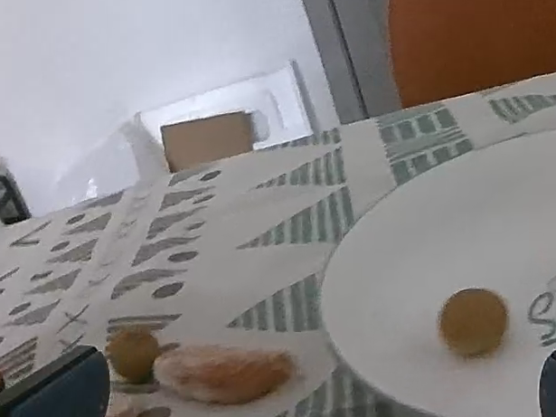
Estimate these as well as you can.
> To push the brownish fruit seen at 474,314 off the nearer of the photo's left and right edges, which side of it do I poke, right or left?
Left.
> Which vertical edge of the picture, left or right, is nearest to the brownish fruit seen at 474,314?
Right.
